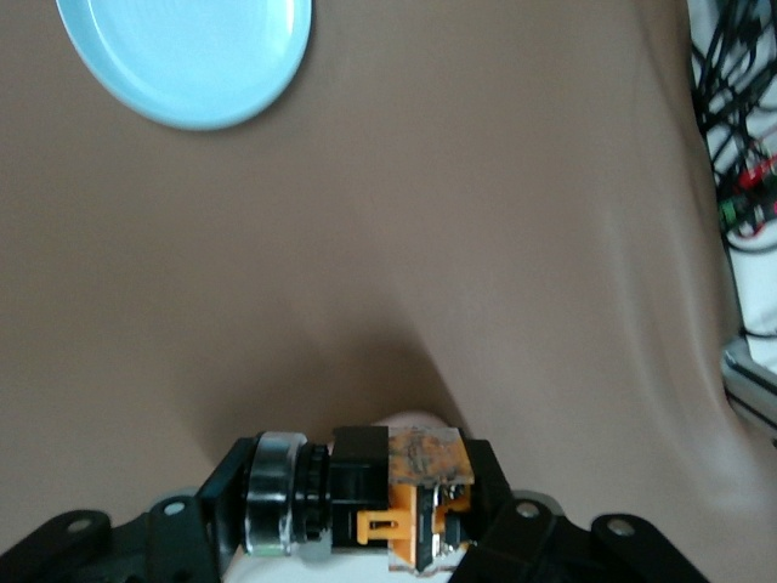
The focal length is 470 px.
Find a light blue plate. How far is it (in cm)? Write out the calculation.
Location: (192, 63)
Endpoints: (86, 64), (299, 64)
Span in the image = 299 - 86 = 213 px
True span: about 16.2 cm
Depth = focal length * true span / span in the image = 470 * 16.2 / 213 = 35.7 cm
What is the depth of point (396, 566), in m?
0.128
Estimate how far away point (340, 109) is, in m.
0.393
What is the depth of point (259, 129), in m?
0.393
